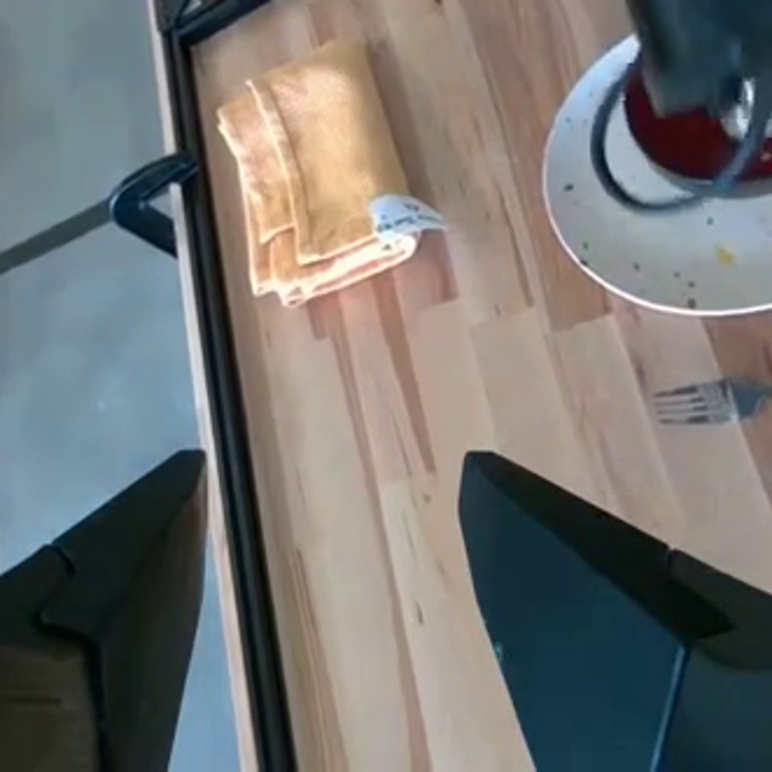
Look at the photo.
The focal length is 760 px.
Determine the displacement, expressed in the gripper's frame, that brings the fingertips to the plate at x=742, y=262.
Right by 259 millimetres, down by 41 millimetres, forward by 336 millimetres.
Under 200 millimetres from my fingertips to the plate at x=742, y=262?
No.
